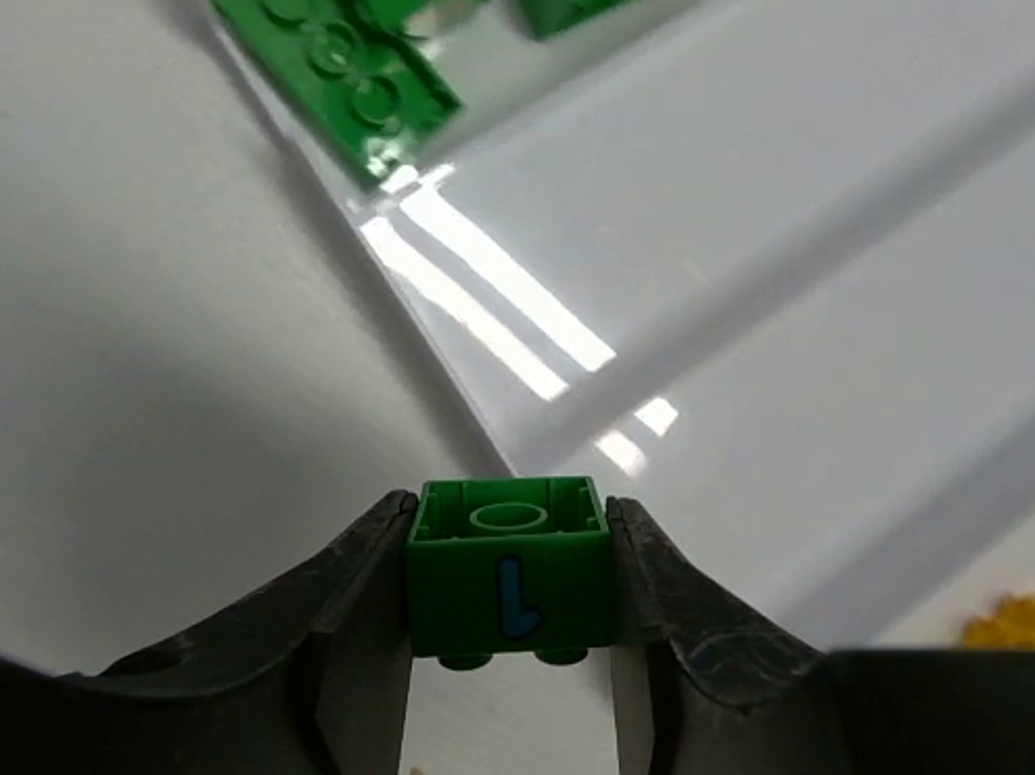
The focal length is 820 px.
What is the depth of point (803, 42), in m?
0.251
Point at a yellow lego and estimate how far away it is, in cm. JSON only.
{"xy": [1027, 623], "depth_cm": 29.8}
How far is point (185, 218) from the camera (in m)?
0.214
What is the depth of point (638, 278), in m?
0.247
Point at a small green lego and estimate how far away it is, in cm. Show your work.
Position in the image: (358, 80)
Edge pixels: (280, 88), (358, 15)
Apparent span = √((358 − 280)² + (88 − 15)²) = 107 px
Actual span ≈ 2.7 cm
Distance from the camera = focal length × actual span / apparent span = 820 × 2.7 / 107 = 20.7 cm
